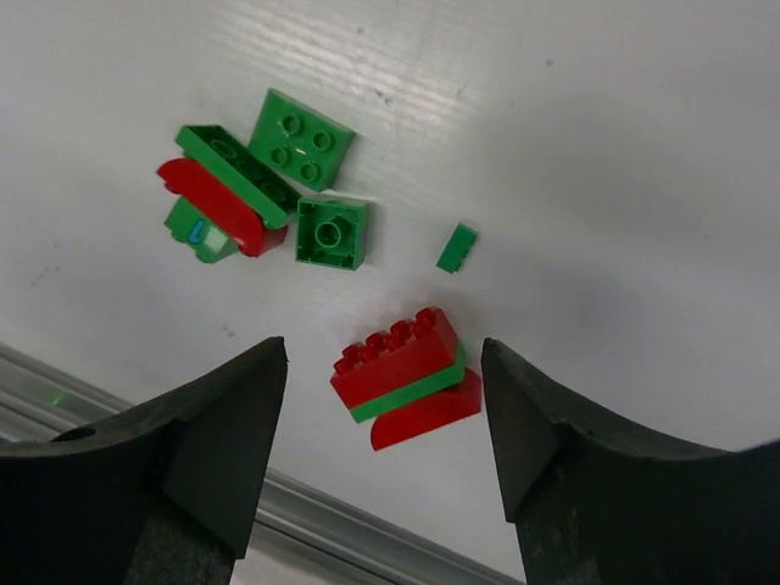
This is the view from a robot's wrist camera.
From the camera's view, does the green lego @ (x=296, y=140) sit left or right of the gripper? left
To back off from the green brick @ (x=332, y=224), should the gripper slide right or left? right
